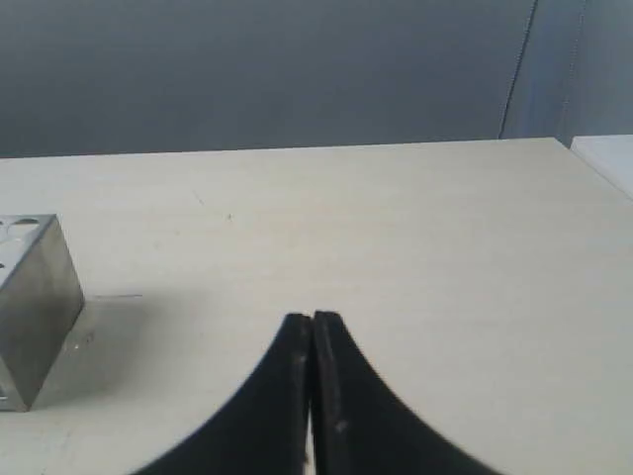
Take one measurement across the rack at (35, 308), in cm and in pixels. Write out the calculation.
True span ~ 12.2 cm
Edges: (42, 215), (42, 387)
Span in the image = 387 - 215 = 172 px
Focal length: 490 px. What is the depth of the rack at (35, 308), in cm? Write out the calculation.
Depth = focal length * true span / span in the image = 490 * 12.2 / 172 = 34.8 cm
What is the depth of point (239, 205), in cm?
54.1
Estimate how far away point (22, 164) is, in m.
0.64
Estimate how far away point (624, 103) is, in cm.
80.0
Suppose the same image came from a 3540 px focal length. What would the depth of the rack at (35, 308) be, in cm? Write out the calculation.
Depth = focal length * true span / span in the image = 3540 * 12.2 / 172 = 251.1 cm
